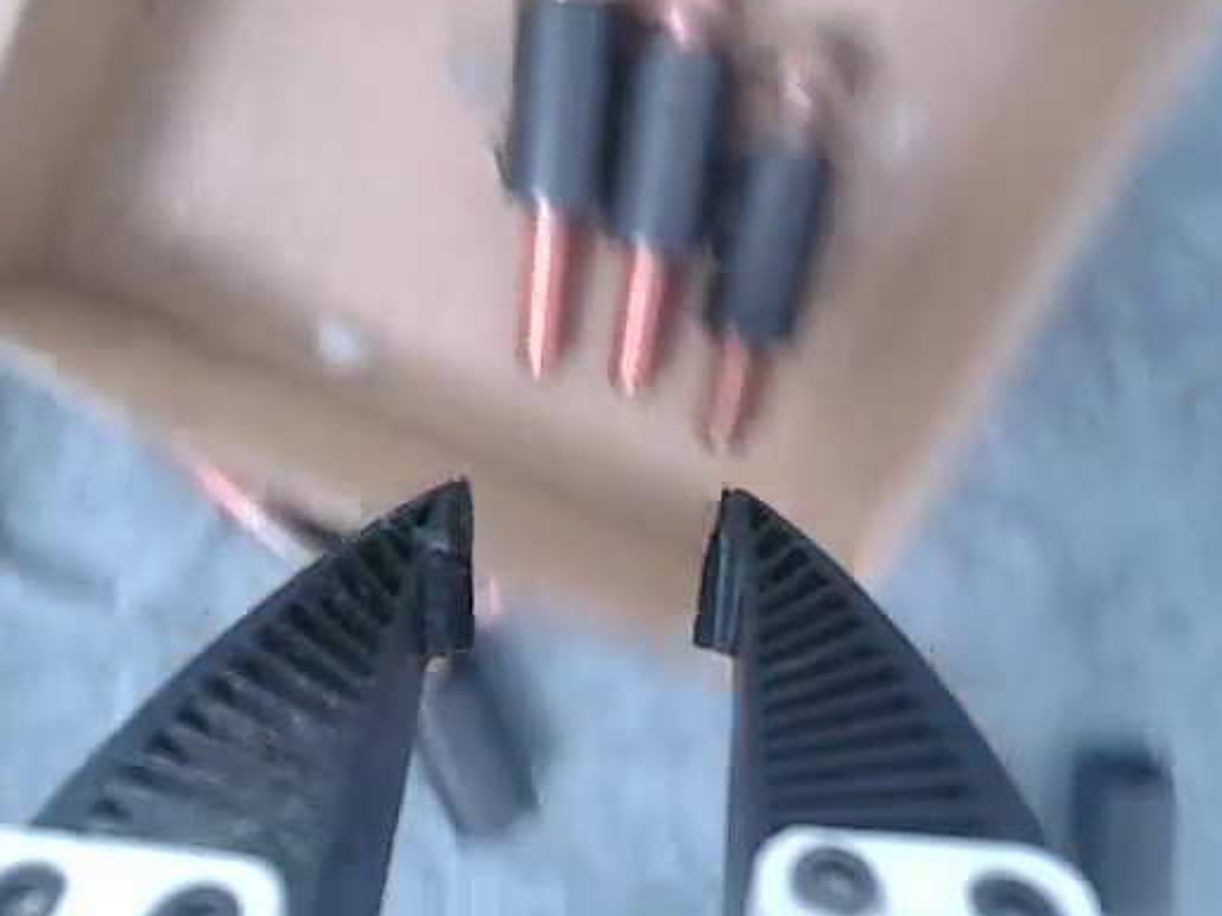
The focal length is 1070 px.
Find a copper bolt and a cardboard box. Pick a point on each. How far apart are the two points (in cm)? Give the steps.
Copper bolt: at (736, 383), depth ≈ 20.3 cm
Cardboard box: at (205, 153), depth ≈ 19.5 cm
Offset in the image plane ≈ 10.7 cm
Depth offset = 20.3 − 19.5 = 0.8 cm
Straight-line distance = √(offset in the image plane² + depth offset²) = √(10.7² + 0.8²) = 10.7 cm
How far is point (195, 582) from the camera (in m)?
0.205
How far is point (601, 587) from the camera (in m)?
0.182
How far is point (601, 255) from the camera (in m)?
0.200
